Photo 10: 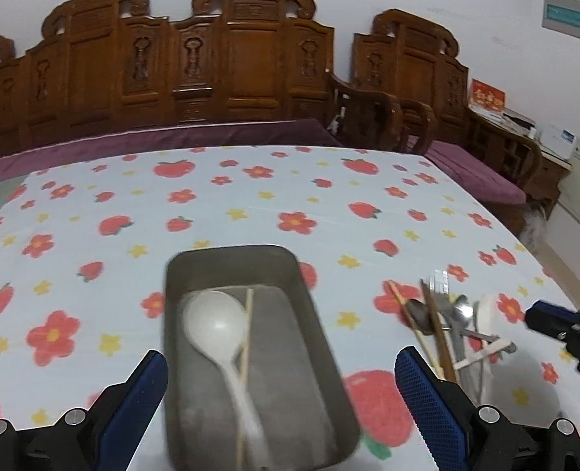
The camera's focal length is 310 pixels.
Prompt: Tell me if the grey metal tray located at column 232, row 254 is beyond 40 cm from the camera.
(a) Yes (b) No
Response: b

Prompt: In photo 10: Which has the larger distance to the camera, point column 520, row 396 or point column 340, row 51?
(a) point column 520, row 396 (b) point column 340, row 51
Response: b

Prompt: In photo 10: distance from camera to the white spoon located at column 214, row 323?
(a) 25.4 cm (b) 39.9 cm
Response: a

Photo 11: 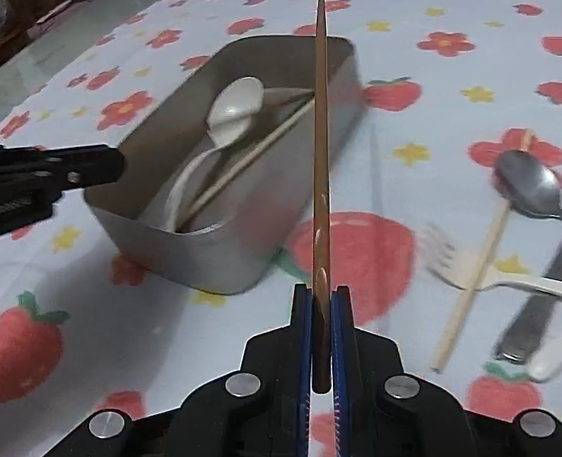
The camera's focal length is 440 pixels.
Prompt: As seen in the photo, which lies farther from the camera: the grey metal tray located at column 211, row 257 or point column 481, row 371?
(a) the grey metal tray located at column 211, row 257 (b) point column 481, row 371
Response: a

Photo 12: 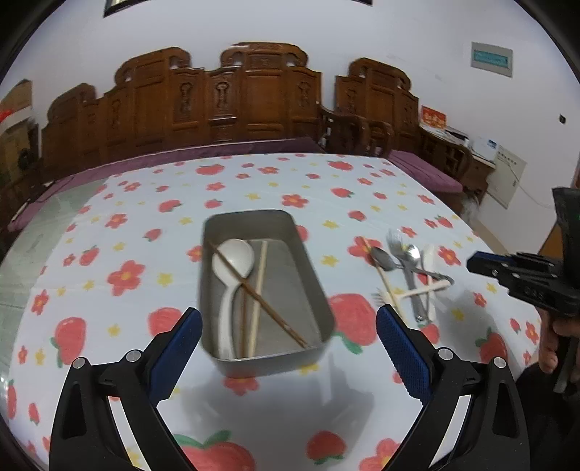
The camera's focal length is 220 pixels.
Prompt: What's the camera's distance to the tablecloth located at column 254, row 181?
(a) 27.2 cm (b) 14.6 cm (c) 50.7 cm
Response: c

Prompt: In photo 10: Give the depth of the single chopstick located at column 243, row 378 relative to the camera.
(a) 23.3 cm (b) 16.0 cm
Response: a

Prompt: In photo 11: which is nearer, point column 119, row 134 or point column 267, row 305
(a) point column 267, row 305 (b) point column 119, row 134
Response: a

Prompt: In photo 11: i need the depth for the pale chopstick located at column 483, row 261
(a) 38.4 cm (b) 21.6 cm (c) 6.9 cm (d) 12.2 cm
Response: b

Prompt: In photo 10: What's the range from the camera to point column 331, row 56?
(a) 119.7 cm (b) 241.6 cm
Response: a

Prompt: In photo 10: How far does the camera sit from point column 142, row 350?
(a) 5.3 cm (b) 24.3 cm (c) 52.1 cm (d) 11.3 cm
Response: b

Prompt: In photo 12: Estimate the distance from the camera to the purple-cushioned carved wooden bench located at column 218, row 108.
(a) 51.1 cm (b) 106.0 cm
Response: b

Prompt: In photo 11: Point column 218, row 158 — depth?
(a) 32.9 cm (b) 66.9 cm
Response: a

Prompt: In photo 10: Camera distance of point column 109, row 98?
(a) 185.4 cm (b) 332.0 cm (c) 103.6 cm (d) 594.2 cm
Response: c

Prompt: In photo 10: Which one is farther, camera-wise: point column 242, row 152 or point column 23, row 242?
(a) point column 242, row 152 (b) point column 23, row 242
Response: a

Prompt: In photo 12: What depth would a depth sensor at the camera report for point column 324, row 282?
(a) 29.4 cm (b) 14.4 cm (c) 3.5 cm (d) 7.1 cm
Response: a

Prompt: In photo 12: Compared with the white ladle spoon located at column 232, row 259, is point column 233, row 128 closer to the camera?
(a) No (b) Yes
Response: a

